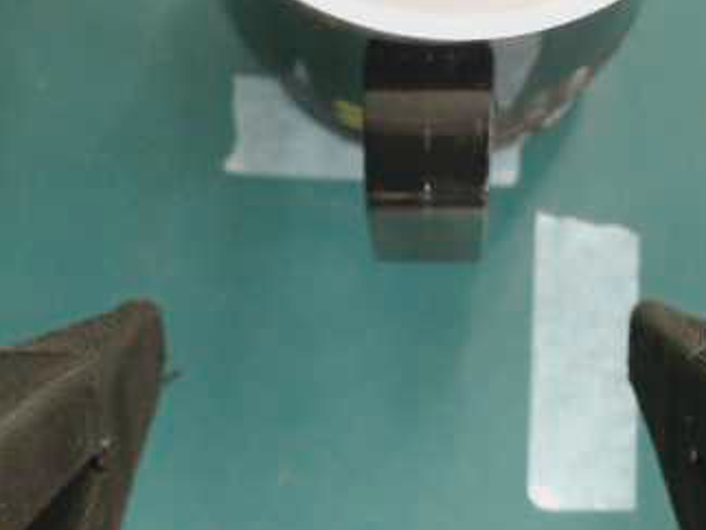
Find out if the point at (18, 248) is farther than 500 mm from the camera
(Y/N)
N
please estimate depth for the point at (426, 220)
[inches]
about 7.3 in
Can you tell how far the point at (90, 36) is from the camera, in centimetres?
about 25.2 cm
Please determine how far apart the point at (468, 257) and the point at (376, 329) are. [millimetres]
about 37 mm
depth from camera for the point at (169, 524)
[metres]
about 0.234 m
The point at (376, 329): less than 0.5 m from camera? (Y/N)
Y
